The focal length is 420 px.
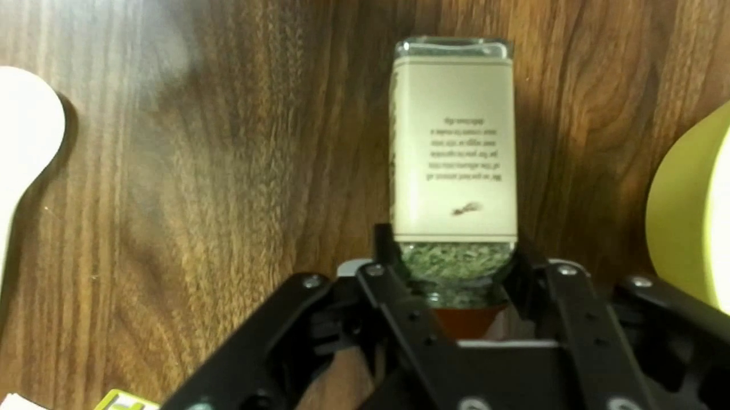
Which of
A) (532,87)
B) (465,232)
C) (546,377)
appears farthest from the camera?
(532,87)

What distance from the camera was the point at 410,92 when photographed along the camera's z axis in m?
0.141

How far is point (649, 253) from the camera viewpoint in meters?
0.242

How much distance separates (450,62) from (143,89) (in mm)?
143

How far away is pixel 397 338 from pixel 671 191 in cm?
19.9

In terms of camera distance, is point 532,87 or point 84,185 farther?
point 532,87

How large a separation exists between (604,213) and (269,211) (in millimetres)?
185

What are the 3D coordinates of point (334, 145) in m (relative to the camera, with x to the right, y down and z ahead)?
(-0.017, -0.031, 0.210)

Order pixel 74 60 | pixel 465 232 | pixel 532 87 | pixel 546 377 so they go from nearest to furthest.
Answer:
pixel 546 377 → pixel 465 232 → pixel 74 60 → pixel 532 87

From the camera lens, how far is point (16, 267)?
0.628 feet

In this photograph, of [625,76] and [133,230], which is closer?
[133,230]

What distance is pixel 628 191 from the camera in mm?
238

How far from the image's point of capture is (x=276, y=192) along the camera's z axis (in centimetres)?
20.7

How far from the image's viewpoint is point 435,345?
87 mm

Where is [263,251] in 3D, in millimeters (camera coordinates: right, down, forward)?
(-52, 23, 208)

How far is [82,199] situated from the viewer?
7.63 inches

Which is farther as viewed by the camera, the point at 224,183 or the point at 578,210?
the point at 578,210

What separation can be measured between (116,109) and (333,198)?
0.357ft

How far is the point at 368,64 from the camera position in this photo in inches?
8.29

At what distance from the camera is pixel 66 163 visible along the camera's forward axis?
0.192 metres

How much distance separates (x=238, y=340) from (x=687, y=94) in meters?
0.275

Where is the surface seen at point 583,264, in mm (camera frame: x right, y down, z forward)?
(122, 33, 237)

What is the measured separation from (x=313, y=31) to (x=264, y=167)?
71mm
